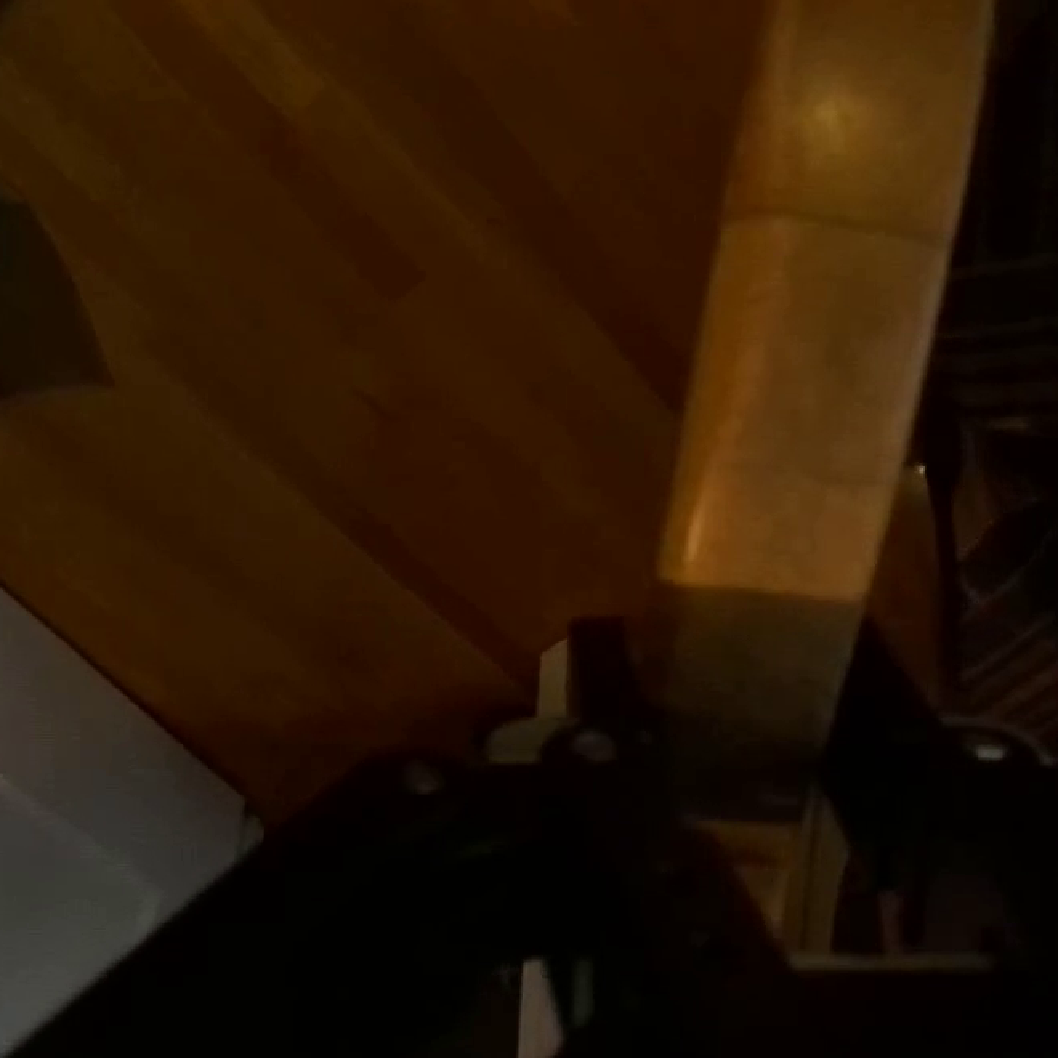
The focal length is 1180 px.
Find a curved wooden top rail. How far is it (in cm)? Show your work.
Pixel: (864, 93)
Endpoints: (697, 354), (915, 400)
Size in pixels = √((915 − 697)² + (400 − 354)²) = 223 px
True size ≈ 2.5 cm
Distance = focal length × true size ÷ size in pixels = 1180 × 2.5 ÷ 223 = 13.2 cm
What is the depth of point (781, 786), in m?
0.143
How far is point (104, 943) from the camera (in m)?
1.385
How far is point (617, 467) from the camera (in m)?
1.250
